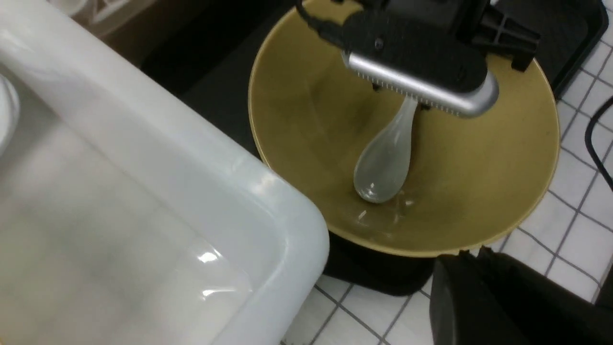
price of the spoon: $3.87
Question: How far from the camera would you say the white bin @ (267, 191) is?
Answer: 8.4 inches.

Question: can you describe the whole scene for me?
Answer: a yellowish bowl with a light-colored spoon in it sits on something black, beside a large white container. dark mechanical parts and a silvery piece hang over the bowl. part of a white tiled surface with dark grid lines shows underneath.

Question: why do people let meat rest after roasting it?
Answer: resting helps the meat hold on to its juices when it's cut.

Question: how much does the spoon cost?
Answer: $3.87

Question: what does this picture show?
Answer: a pale spoon lies in a yellowish bowl next to a big white container, with dark gripper parts reaching into view.

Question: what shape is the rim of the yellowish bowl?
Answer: round

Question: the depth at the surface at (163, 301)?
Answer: 13.0 inches.

